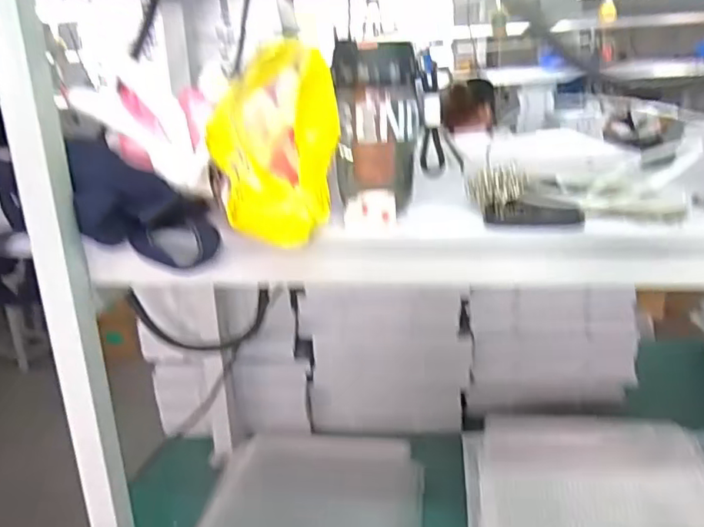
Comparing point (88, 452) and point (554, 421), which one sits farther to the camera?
point (554, 421)

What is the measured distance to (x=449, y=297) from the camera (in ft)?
2.965

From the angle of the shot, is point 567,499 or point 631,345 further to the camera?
point 631,345

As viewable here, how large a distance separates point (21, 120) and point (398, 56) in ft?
1.034

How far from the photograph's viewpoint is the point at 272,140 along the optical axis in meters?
0.520

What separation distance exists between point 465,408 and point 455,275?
0.836 feet

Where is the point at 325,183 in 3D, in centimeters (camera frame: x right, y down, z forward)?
(-2.3, -6.9, 50.4)

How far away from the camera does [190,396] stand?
965mm

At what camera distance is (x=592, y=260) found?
0.881m

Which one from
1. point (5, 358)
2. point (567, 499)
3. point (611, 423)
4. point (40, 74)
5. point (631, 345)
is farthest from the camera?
point (5, 358)

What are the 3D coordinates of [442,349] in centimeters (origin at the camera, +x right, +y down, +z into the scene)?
(14.4, 13.9, 94.1)

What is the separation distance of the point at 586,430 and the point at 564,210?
1.446ft

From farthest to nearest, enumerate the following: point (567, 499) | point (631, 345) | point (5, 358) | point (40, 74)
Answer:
point (5, 358) > point (631, 345) > point (567, 499) > point (40, 74)

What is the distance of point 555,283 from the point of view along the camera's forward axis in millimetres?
916

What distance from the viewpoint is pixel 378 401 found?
987 millimetres

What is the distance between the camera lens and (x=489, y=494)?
0.693 meters

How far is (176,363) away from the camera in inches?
37.70

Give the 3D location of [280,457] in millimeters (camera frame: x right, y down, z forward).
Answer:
(-114, 309, 930)

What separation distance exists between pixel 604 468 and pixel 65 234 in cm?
66.2

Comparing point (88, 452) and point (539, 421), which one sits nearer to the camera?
point (88, 452)

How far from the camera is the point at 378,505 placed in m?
0.817

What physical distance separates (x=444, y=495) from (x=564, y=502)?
18.9 cm

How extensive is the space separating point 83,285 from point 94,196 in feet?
0.270
